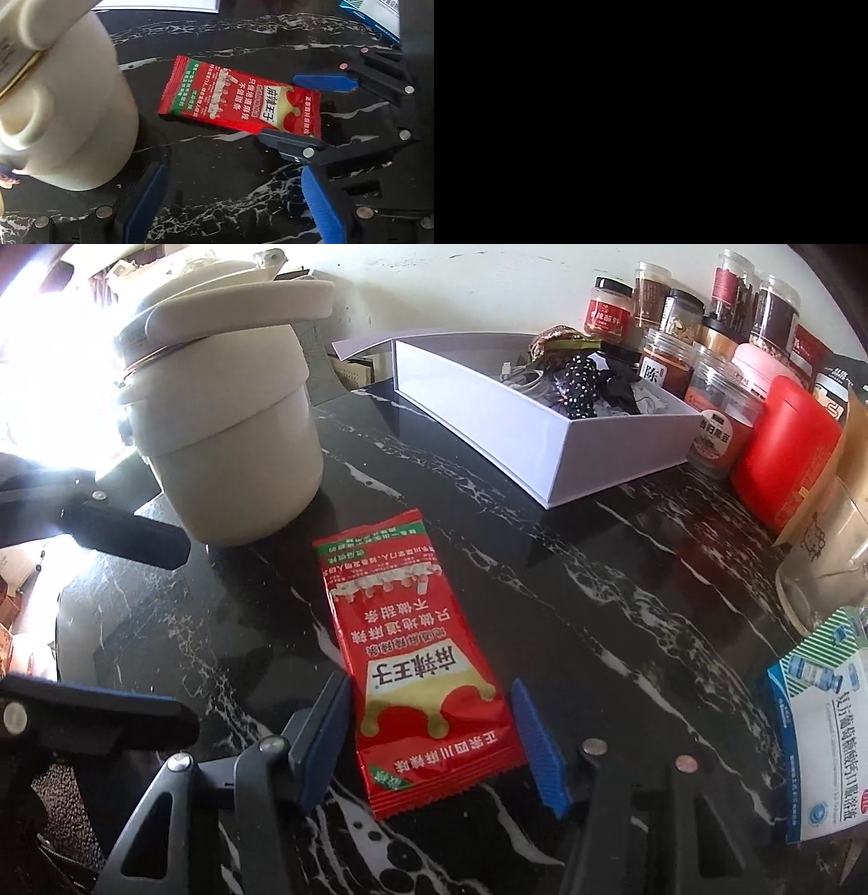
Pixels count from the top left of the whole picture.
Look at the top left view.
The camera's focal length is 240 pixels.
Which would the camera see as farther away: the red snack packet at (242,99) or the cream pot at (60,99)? the red snack packet
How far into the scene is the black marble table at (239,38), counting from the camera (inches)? 10.6 inches
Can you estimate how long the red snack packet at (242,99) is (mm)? 154 millimetres
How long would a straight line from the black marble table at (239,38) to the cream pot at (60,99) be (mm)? 220 millimetres
